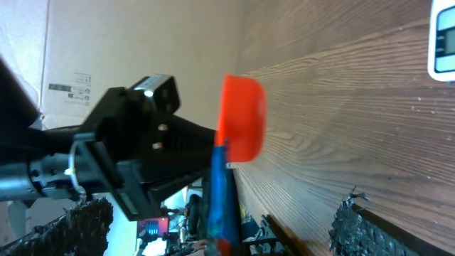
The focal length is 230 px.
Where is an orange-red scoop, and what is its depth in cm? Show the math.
Position in the image: (244, 105)
Endpoints: (236, 161), (247, 77)
Size in the image = sqrt((247 - 236)^2 + (161 - 77)^2) = 85 px
Real size: about 5.9 cm
Depth = focal length * real size / size in the image = 230 * 5.9 / 85 = 16.0 cm
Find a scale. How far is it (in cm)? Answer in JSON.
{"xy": [441, 43], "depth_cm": 20.9}
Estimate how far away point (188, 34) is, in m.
0.813
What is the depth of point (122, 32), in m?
0.736
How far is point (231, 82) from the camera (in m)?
0.160
